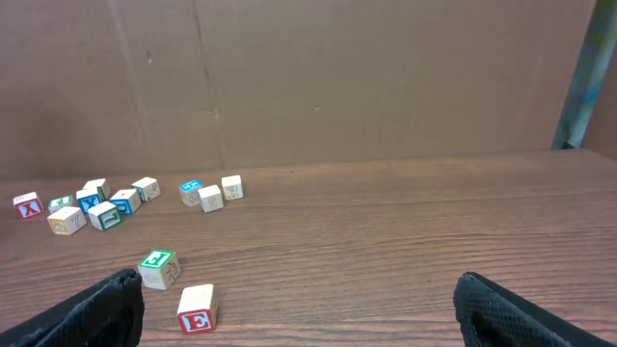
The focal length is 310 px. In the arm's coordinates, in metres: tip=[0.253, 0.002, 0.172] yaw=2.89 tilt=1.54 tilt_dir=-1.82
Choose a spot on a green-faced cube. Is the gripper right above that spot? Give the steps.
Green-faced cube: pixel (159, 265)
Where the gripper would land: below the image
Error right in the image ≈ -0.171 m
Error up in the image ≈ 0.190 m
Image right, in the arm's axes = (cos(yaw), sin(yaw)) = (cos(2.89), sin(2.89)) = (-0.969, 0.249)
Image up, in the arm's axes = (-sin(yaw), cos(yaw)) = (-0.249, -0.969)
Move = error right × image right + error up × image up = -0.171 × (-0.969, 0.249) + 0.190 × (-0.249, -0.969) = (0.118, -0.227) m
New position = tip + move = (0.253, 0.002) + (0.118, -0.227) = (0.371, -0.225) m
Length of the move = √(0.118² + (-0.227)²) = 0.256 m
Lined up (within 0.02 m)? 0.256 ≥ 0.02, so no
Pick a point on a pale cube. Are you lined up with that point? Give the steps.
Pale cube: pixel (210, 199)
Where the gripper would land: below the image
Error right in the image ≈ -0.159 m
Error up in the image ≈ 0.344 m
Image right, in the arm's axes = (cos(yaw), sin(yaw)) = (cos(2.89), sin(2.89)) = (-0.969, 0.249)
Image up, in the arm's axes = (-sin(yaw), cos(yaw)) = (-0.249, -0.969)
Move = error right × image right + error up × image up = -0.159 × (-0.969, 0.249) + 0.344 × (-0.249, -0.969) = (0.068, -0.373) m
New position = tip + move = (0.253, 0.002) + (0.068, -0.373) = (0.321, -0.371) m
Length of the move = √(0.068² + (-0.373)²) = 0.379 m
Lined up (within 0.02 m)? 0.379 ≥ 0.02, so no
